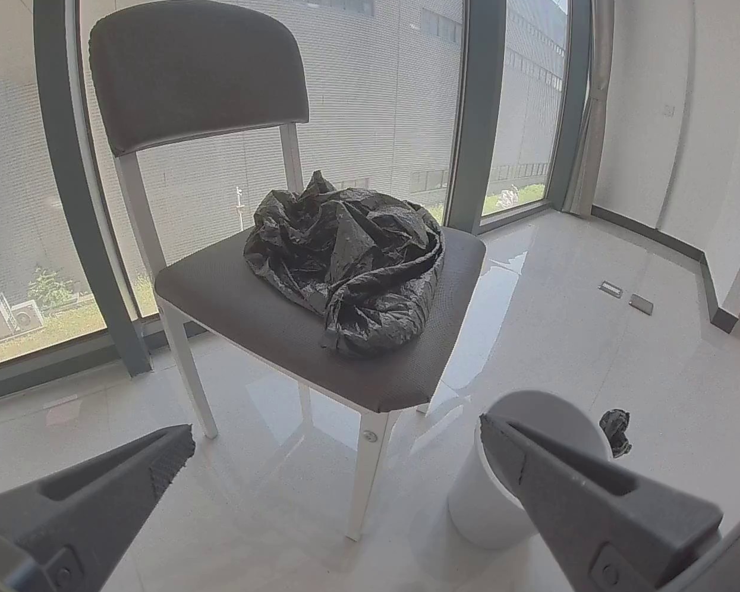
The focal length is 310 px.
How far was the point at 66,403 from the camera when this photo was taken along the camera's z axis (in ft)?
1.772

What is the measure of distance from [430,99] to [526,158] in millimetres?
1135

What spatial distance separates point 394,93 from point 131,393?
1302 mm

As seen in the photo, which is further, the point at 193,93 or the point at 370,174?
the point at 370,174

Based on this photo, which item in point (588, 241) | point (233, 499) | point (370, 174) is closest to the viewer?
point (233, 499)

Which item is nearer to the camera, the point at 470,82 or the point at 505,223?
the point at 470,82

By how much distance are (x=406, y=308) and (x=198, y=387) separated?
17.78 inches

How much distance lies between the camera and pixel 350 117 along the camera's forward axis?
95.9 centimetres

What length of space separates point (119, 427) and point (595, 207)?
10.906 ft

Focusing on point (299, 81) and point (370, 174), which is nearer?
point (299, 81)

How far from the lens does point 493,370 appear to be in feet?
2.812

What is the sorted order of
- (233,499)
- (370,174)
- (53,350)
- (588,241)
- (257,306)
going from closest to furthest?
(257,306)
(233,499)
(53,350)
(370,174)
(588,241)

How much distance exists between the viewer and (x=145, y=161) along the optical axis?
61.3 centimetres

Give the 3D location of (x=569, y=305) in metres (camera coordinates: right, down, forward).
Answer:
(0.815, 0.050, 1.165)

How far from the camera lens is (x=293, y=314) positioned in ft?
0.941

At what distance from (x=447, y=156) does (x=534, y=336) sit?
90.1 centimetres

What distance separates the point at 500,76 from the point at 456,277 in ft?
4.189

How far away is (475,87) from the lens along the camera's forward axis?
1.177 m

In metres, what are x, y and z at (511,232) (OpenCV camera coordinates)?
(0.870, -0.371, 1.799)

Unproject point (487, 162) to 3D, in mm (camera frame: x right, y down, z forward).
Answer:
(556, -600, 1315)

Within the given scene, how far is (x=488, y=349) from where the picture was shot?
0.935m

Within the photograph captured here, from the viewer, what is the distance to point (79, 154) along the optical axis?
390 millimetres

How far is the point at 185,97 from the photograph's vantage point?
0.309m
